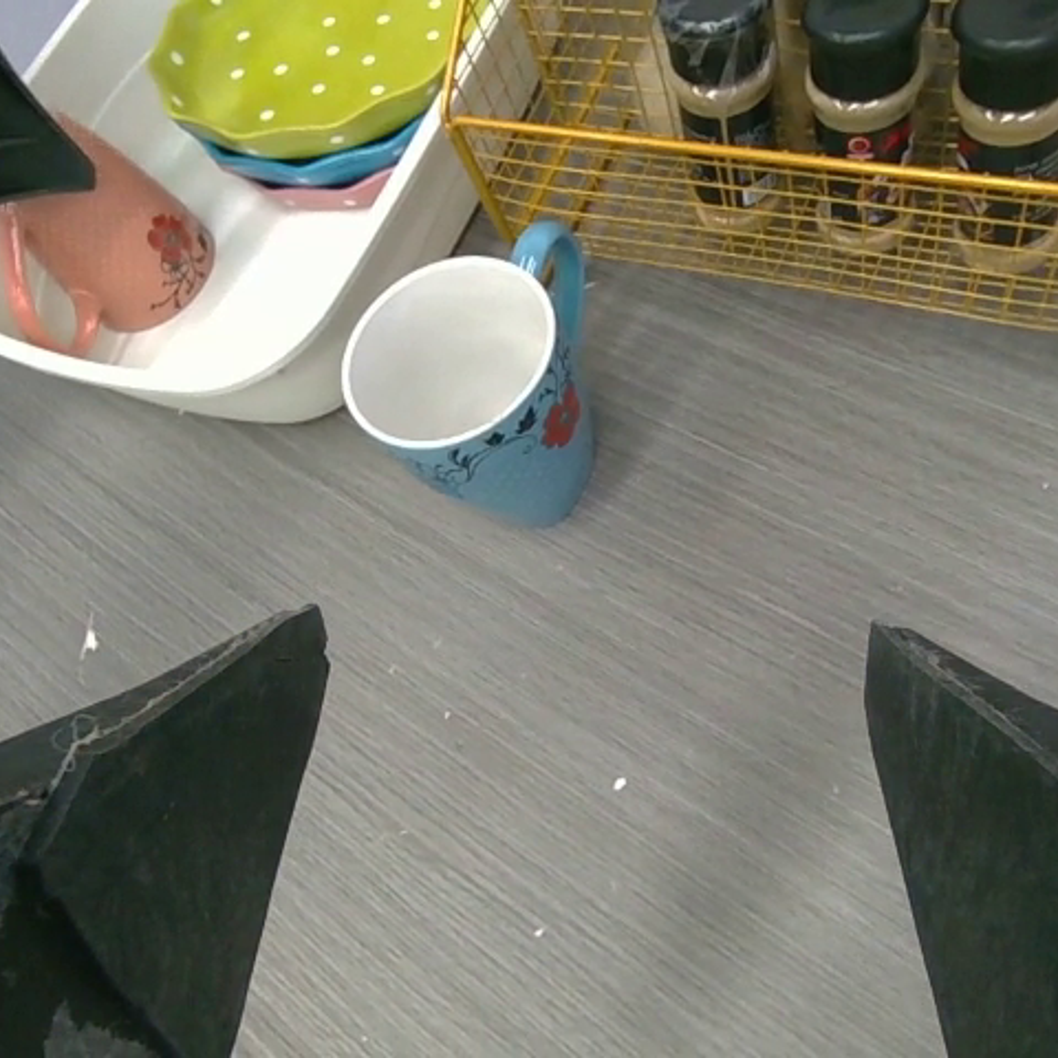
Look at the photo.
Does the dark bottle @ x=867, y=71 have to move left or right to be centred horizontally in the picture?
left
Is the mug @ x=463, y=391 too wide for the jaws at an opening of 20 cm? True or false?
false
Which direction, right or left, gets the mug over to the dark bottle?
right
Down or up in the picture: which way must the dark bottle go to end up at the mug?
down
